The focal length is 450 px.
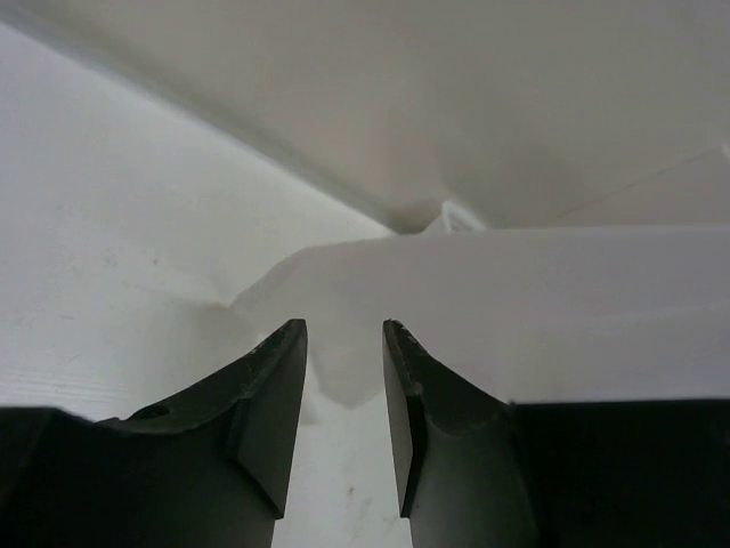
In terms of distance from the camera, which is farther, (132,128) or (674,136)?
(674,136)

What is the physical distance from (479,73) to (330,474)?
51.7 centimetres

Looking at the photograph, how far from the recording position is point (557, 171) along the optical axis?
75.0 cm

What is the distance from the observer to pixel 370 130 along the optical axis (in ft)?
2.046

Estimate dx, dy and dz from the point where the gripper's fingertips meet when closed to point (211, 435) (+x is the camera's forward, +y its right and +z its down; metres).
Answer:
(-0.084, -0.017, 0.006)

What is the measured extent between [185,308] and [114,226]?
103 millimetres

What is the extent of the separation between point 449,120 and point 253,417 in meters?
0.607

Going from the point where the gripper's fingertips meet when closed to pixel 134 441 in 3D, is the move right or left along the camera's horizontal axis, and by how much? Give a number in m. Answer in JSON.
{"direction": "left", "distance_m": 0.018}

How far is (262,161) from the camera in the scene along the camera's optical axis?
621 mm

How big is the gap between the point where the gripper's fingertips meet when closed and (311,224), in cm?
51.6

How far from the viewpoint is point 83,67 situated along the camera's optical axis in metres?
0.459

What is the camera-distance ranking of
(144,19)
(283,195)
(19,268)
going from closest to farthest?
(19,268) < (144,19) < (283,195)

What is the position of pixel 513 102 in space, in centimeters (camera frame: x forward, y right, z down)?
(59.9, 21.3, -24.1)

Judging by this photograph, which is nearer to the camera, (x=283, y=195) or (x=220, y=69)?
(x=220, y=69)

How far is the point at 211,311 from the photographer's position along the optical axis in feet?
1.547

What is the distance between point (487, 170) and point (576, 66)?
0.208 meters

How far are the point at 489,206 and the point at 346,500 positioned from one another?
1.856ft

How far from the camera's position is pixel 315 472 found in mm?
499

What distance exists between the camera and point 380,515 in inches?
21.61

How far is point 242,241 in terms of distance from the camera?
539 mm

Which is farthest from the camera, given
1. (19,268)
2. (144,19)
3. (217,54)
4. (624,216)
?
(624,216)

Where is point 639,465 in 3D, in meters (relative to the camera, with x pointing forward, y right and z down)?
(0.031, 0.020, 0.013)

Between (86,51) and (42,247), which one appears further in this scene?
(86,51)

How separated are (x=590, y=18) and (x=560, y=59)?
0.054 meters

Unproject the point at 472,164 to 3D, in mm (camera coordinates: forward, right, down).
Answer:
(714, 187, -185)

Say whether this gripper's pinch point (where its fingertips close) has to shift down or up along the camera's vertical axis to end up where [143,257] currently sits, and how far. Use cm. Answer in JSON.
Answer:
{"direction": "up", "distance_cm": 3.9}

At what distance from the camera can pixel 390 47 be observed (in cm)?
50.6
